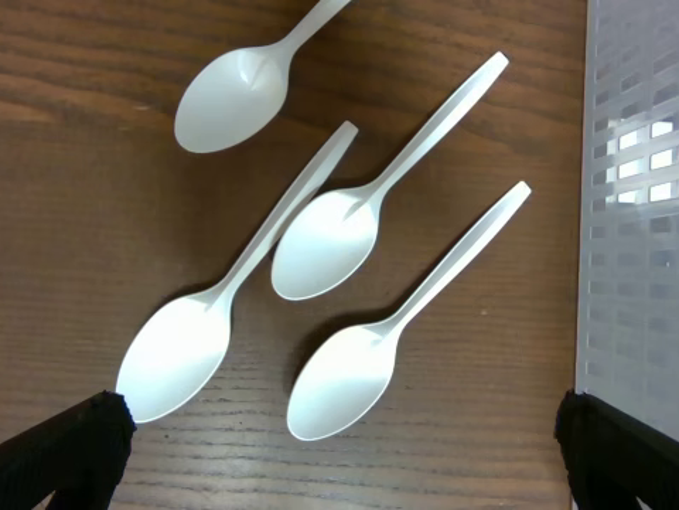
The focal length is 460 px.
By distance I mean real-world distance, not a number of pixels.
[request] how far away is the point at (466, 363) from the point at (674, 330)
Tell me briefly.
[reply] Close to 0.090 meters.
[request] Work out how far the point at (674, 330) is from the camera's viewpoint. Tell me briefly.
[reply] Maybe 0.173 meters.
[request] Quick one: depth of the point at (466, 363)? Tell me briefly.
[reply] Its depth is about 0.231 meters.
